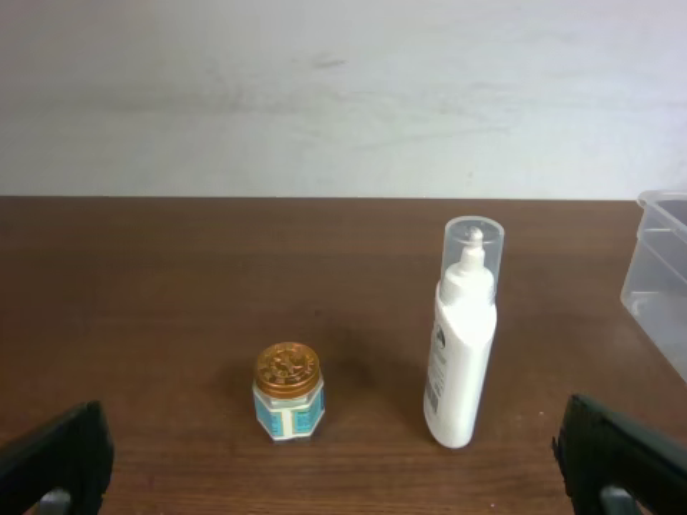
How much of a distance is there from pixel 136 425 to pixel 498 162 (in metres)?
0.509

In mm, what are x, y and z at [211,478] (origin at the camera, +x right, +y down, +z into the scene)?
(-77, 129, 269)

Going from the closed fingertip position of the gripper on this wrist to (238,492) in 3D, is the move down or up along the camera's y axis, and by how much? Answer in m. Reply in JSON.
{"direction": "down", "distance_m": 0.099}

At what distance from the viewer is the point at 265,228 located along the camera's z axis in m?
0.557

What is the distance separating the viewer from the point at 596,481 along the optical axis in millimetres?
82

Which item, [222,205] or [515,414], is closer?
[515,414]

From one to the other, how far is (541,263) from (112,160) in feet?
1.811

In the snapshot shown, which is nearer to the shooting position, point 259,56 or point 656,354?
point 656,354

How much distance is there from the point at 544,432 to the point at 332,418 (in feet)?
0.448

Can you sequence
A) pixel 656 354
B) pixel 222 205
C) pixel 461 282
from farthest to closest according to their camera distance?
pixel 222 205 > pixel 656 354 > pixel 461 282

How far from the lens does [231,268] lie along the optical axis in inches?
18.81

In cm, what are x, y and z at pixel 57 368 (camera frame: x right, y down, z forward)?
(-21.8, 8.5, 35.0)

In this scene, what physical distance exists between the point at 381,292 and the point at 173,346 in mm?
188

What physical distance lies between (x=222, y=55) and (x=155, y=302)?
1.016 feet

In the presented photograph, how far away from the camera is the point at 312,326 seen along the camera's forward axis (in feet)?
1.286

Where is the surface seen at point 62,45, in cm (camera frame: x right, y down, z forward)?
(-33.8, -25.5, 55.0)

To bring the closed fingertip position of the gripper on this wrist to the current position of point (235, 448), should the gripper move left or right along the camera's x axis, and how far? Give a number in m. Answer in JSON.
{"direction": "left", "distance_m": 0.066}

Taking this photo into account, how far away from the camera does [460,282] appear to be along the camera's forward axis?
238mm

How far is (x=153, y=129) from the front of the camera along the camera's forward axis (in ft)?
1.959

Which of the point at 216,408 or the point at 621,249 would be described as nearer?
the point at 216,408

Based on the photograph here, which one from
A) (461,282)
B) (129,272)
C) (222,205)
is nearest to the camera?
(461,282)

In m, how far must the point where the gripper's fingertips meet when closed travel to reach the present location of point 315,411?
0.200

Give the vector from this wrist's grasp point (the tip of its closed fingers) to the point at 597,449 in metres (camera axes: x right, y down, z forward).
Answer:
(0.047, 0.000, -0.013)

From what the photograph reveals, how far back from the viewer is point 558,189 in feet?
2.035

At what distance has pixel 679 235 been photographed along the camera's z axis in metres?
0.334

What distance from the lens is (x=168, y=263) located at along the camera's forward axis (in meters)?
0.484

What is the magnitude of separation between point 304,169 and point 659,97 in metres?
0.442
